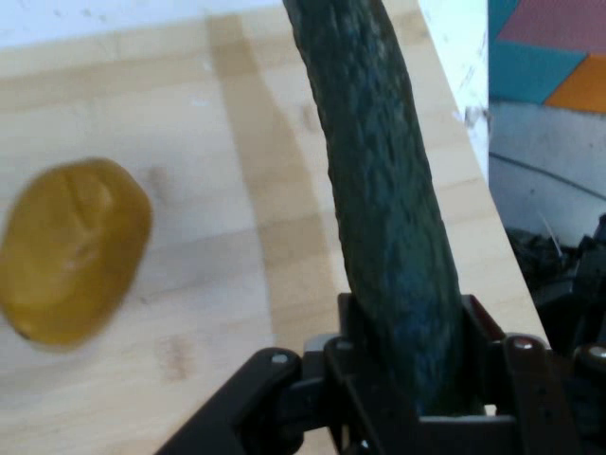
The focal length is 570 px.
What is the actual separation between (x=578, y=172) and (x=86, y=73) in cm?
86.1

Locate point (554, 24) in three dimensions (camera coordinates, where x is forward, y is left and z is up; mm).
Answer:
(815, -353, 286)

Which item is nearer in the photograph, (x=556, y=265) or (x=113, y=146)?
(x=113, y=146)

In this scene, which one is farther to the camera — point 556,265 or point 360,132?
point 556,265

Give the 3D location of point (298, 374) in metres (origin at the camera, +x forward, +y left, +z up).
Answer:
(0.135, 0.001, -0.035)

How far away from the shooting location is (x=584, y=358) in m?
0.14

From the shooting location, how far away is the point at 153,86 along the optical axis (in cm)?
34.4

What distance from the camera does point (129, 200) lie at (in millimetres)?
280

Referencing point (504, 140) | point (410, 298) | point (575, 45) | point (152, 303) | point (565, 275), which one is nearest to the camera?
point (410, 298)

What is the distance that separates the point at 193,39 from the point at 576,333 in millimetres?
502

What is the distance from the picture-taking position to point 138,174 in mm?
327

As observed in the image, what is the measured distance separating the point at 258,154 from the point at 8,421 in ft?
0.62

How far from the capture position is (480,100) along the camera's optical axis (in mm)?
383

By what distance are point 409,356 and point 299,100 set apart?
22.8 centimetres

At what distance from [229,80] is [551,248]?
1.781 feet

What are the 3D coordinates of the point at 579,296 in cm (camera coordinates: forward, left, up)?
(61.4, -29.4, -7.4)

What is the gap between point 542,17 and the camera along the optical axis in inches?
31.74

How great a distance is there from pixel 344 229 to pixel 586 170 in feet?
3.07

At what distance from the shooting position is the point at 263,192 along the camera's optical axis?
1.084 ft

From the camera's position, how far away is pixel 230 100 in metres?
0.35

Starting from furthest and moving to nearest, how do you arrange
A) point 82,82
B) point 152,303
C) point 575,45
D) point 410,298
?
point 575,45 → point 82,82 → point 152,303 → point 410,298

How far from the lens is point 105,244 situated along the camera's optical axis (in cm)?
26.5

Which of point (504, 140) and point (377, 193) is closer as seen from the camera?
point (377, 193)
